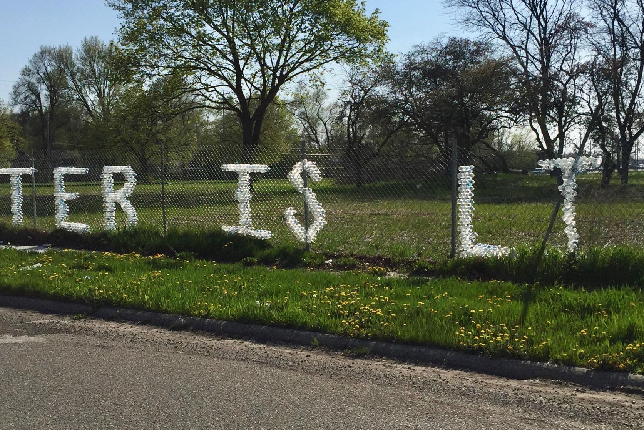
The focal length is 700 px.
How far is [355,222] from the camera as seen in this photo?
12.5 metres

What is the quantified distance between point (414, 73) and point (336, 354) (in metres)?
27.8

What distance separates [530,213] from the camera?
12.6 meters

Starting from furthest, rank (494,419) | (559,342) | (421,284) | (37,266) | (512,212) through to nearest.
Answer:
(512,212), (37,266), (421,284), (559,342), (494,419)

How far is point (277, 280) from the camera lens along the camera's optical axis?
8642mm

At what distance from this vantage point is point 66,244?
43.0 ft

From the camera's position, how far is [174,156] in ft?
42.8

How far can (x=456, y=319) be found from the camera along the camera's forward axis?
6.44m

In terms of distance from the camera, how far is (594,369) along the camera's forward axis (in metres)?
5.20

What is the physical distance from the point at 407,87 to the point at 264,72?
6.75m

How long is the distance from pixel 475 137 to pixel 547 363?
89.4 ft

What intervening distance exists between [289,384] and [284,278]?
3.52 m

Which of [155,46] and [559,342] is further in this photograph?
[155,46]

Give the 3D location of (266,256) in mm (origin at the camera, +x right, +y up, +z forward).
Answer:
(-817, -606, 10423)

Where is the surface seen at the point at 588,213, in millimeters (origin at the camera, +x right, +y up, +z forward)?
(3247, 15, 8390)

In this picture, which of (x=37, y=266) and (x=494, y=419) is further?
(x=37, y=266)

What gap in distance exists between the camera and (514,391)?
16.4 ft

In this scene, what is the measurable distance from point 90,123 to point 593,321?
57693mm

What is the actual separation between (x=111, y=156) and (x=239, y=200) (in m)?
3.66

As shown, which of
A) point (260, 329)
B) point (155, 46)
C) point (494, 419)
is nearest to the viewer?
point (494, 419)

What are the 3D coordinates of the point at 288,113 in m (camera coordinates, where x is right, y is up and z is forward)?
(-2.31, 6.99, 47.31)

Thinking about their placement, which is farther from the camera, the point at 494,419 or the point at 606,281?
the point at 606,281

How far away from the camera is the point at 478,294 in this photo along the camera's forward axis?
7375 millimetres
